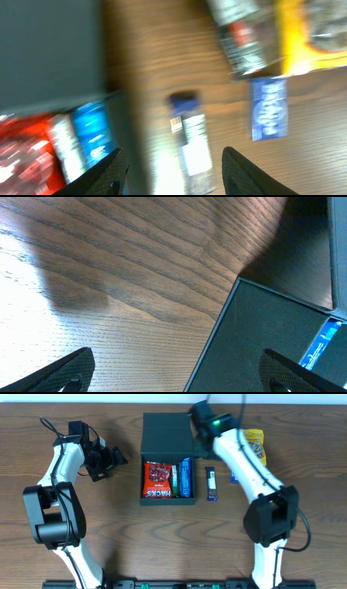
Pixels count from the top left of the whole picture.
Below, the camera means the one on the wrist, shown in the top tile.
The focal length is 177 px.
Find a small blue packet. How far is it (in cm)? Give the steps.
Location: (269, 108)
Edges: (269, 77), (269, 138)
Span in pixels = 138 − 77 = 61 px
True span ≈ 7.6 cm
Distance = focal length × true span ÷ span in pixels = 177 × 7.6 ÷ 61 = 22.1 cm
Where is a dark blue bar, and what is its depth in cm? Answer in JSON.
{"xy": [189, 141], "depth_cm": 20.9}
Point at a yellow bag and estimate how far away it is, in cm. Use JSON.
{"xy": [309, 37], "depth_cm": 18.6}
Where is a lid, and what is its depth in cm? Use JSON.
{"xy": [49, 48], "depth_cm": 15.0}
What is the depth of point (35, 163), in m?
0.197
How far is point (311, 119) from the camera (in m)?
0.238
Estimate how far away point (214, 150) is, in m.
0.236
